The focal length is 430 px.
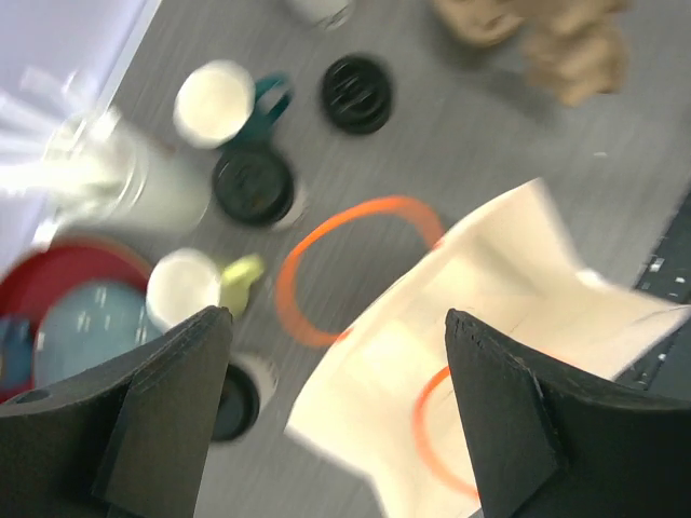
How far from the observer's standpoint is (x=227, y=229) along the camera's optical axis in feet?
1.803

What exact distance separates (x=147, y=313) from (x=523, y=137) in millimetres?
508

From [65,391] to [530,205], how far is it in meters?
0.230

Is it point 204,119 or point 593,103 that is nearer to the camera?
point 204,119

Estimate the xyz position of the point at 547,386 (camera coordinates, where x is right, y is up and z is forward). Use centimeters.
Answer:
(3.7, -2.3, 7.7)

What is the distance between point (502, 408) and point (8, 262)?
2.375 ft

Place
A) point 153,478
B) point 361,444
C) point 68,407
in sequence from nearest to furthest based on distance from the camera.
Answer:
point 68,407
point 153,478
point 361,444

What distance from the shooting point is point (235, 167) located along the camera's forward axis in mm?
420

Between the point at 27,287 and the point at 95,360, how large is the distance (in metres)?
0.148

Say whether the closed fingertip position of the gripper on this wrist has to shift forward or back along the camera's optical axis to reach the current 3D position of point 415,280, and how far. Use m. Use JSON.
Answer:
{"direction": "forward", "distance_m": 0.096}

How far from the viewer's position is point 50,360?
1.818 feet

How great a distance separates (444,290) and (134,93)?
1.625ft

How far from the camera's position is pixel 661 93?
0.473m

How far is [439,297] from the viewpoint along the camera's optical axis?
0.503m

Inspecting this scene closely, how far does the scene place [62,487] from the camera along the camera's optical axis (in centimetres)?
6.2

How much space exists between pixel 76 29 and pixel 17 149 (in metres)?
0.235

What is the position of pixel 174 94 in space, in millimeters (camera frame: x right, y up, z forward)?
(-233, 226, 571)

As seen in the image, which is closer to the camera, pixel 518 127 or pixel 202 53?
pixel 518 127

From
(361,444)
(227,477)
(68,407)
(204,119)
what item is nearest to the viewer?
(68,407)

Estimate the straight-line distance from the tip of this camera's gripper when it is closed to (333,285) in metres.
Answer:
0.375

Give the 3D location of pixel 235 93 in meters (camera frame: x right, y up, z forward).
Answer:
(-0.114, 0.174, 0.437)

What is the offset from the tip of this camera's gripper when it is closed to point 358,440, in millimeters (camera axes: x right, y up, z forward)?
(11, -89, 103)

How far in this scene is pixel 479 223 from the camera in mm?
237

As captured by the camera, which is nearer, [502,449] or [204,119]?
[502,449]

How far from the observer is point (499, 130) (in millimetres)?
500

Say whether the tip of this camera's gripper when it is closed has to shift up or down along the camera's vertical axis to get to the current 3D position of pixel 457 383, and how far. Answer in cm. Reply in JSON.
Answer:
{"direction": "down", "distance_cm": 2.0}

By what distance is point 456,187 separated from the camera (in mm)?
505
